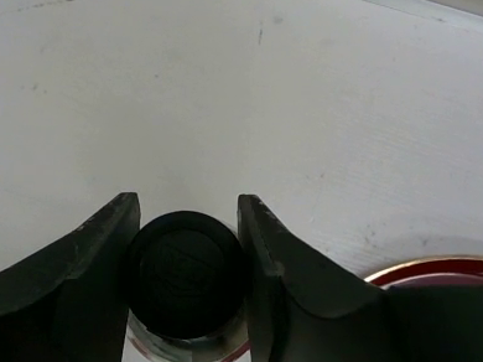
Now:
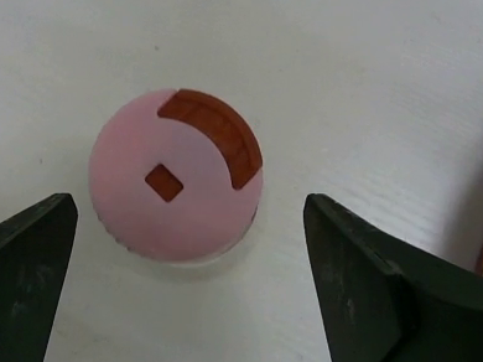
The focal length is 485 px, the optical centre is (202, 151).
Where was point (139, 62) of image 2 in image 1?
hidden
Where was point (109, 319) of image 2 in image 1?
out of view
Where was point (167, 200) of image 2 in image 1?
out of view
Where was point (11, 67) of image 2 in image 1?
out of view
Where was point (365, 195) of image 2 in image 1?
out of view
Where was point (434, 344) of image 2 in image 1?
on the gripper
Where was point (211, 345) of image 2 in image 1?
out of view
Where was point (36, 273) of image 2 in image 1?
on the gripper
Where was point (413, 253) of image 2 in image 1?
on the gripper
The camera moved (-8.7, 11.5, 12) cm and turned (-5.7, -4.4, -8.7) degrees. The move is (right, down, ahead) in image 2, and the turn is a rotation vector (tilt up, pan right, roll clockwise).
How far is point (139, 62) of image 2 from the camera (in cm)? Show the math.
Same point in image 1: hidden, so can't triangulate
Depth by eye ≈ 25.0 cm
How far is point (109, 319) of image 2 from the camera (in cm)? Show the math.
Same point in image 1: out of view, so can't triangulate
Depth by eye ≈ 22.3 cm
